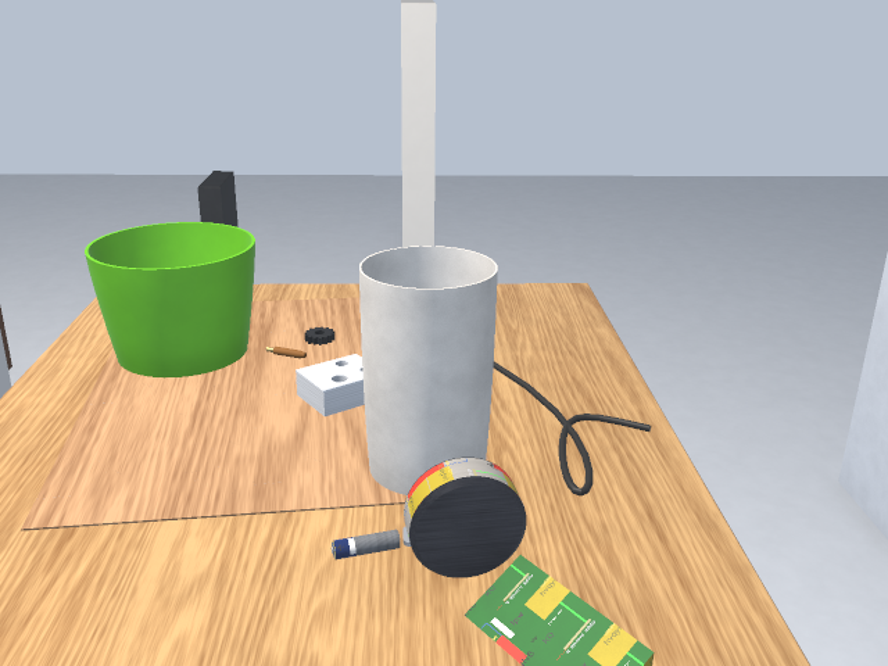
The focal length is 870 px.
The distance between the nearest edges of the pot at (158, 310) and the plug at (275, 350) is 22 mm.
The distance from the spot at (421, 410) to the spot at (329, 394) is 184 mm.
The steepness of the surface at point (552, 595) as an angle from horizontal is 29°.
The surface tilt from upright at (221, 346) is 9°.
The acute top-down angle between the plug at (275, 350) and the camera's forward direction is 71°.
